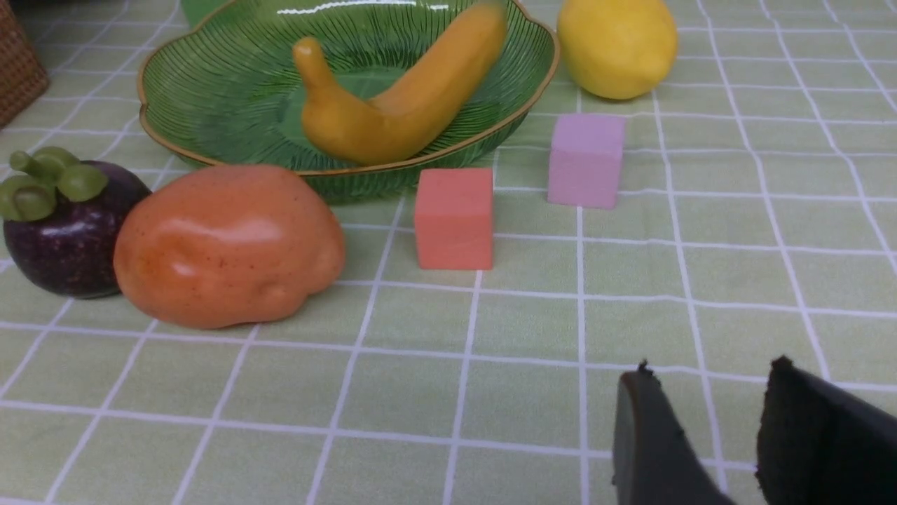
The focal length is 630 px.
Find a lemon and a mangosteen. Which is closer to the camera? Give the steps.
Lemon: at (618, 37), depth ~ 38.2 cm
Mangosteen: at (70, 198), depth ~ 27.8 cm
Compare the depths: 27.8 < 38.2
Closer: mangosteen
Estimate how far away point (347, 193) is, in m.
0.338
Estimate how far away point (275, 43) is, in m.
0.457
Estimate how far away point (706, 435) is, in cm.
23.3
